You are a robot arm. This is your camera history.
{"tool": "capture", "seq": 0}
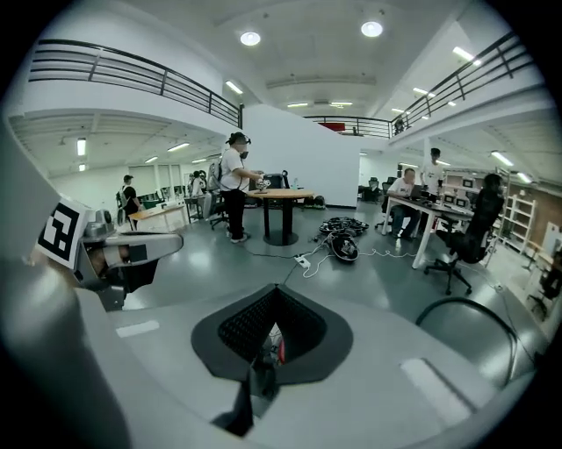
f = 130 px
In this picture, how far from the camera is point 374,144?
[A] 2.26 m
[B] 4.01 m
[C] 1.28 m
[B]
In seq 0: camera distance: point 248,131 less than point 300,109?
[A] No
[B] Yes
[B]
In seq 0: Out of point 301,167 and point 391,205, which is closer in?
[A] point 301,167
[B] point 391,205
[B]
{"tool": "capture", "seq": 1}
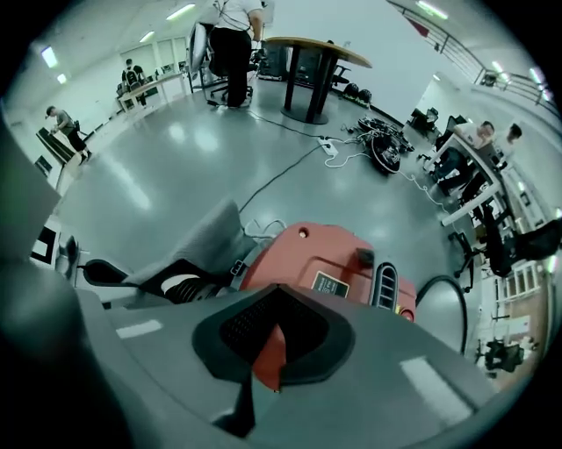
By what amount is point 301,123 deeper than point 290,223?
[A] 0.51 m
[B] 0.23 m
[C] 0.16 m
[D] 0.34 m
[A]
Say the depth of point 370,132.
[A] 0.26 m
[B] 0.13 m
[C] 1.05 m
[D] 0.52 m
[C]
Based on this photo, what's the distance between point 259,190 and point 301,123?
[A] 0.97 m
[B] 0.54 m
[A]
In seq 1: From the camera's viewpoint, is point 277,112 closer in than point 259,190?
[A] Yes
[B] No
[B]
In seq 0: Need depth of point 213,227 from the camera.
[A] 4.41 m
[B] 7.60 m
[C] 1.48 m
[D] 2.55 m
[D]
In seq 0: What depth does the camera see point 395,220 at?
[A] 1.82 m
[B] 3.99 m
[A]
